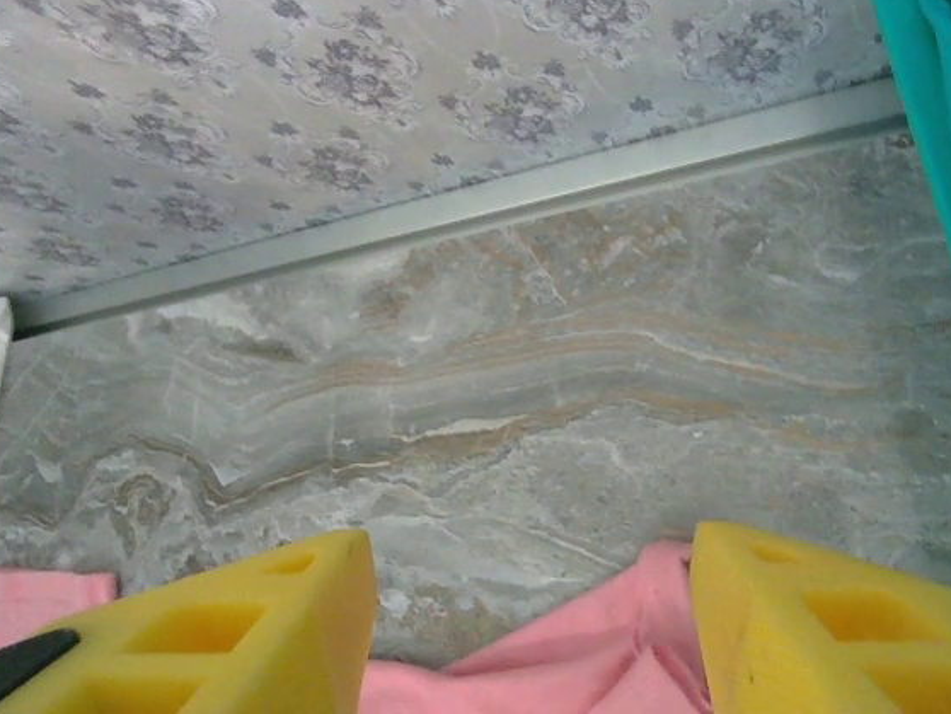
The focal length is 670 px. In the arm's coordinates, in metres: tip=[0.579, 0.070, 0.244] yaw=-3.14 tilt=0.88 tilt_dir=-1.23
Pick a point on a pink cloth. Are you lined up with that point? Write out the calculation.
Pink cloth: pixel (612, 653)
Going straight down, the gripper lands at: (724, 559)
Gap right in the picture ≈ -0.052 m
Gap up in the picture ≈ -0.038 m
Picture right, in the arm's axes = (cos(yaw), sin(yaw)) = (cos(-3.14), sin(-3.14)) = (-1.000, -0.002)
Picture up, in the arm's axes = (-sin(yaw), cos(yaw)) = (0.002, -1.000)
Move = gap right · picture right + gap up · picture up = -0.052 · (-1.000, -0.002) + (-0.038) · (0.002, -1.000) = (0.052, 0.038) m
New position = tip + move = (0.579, 0.070) + (0.052, 0.038) = (0.631, 0.108) m
Distance to move = √(0.052² + 0.038²) = 0.064 m
Lined up (within 0.02 m)? 0.064 ≥ 0.02, so no
